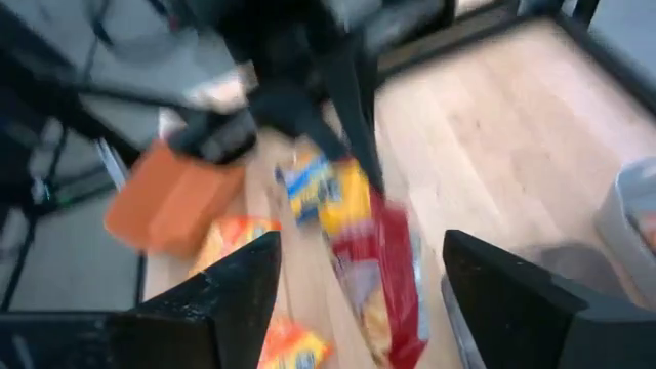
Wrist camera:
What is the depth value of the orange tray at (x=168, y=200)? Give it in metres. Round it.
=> Around 0.56 metres.
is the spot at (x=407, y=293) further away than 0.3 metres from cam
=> Nope.
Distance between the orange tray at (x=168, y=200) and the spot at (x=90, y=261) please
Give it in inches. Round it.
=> Around 63 inches.
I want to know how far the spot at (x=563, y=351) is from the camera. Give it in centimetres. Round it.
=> Around 6 centimetres.
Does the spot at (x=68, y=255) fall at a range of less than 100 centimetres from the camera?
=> Nope.
